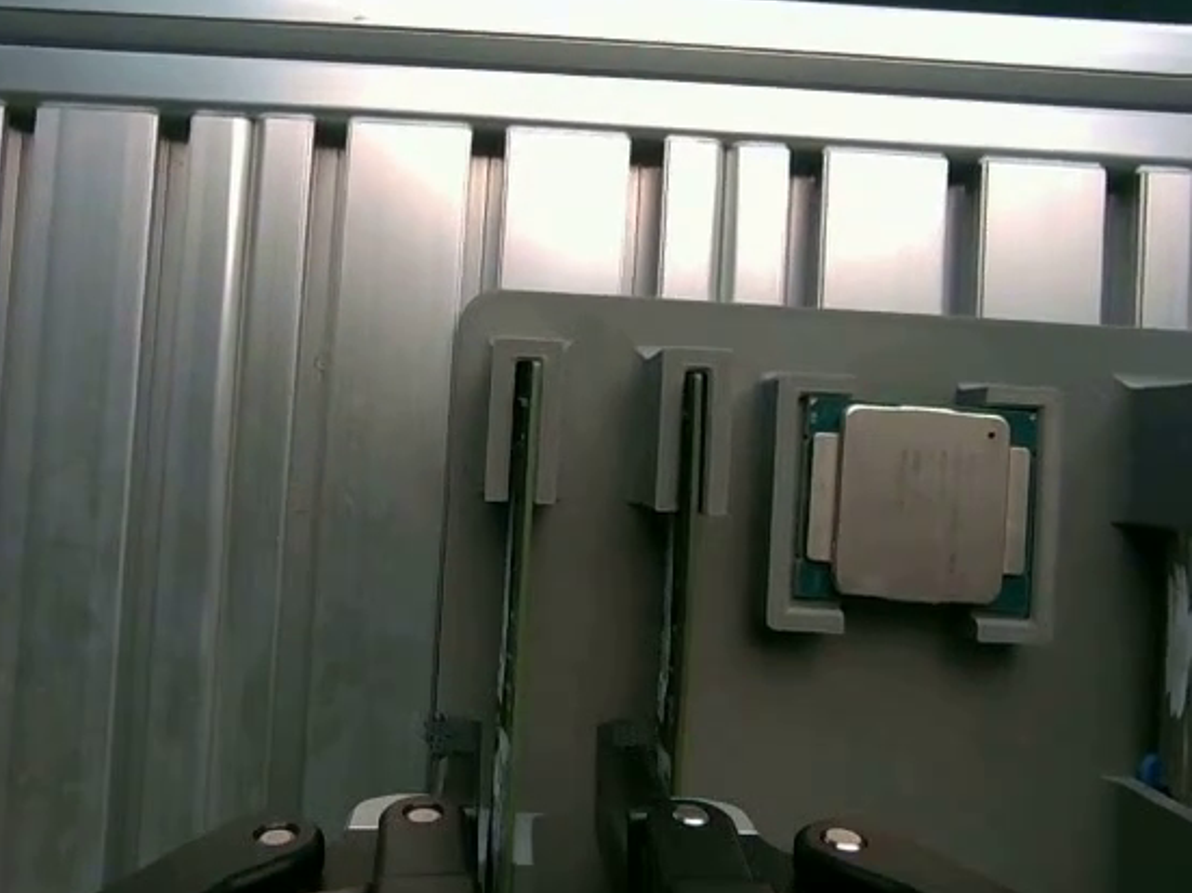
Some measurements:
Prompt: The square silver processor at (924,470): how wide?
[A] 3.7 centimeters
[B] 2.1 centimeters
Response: [A] 3.7 centimeters

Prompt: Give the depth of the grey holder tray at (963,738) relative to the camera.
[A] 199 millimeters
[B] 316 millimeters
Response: [A] 199 millimeters

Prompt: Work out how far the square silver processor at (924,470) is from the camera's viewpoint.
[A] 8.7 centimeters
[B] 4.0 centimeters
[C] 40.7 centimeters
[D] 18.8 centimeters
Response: [D] 18.8 centimeters

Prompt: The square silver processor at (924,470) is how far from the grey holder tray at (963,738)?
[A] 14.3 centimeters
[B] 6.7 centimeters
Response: [B] 6.7 centimeters

